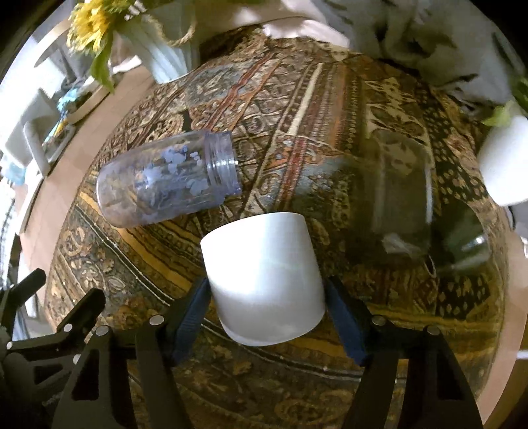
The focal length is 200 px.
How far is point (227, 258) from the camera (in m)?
0.097
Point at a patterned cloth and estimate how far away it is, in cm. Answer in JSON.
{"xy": [297, 115], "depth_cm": 21.6}
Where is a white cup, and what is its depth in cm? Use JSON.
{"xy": [264, 280], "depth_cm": 9.2}
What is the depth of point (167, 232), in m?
0.176
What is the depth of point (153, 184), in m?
0.131
